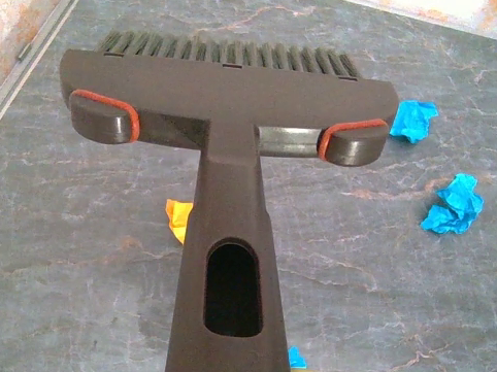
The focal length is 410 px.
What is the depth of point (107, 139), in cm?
15.1
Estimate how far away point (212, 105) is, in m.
0.146
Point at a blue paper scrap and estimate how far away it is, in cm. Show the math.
Position in the image: (455, 218)
Opposite edges: (443, 200), (477, 217)
Span in pixels = √((477 − 443)² + (217 − 200)²) = 38 px
Actual span ≈ 3.6 cm
Depth = focal length × actual span ÷ span in pixels = 410 × 3.6 ÷ 38 = 38.8 cm
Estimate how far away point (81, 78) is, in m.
0.154
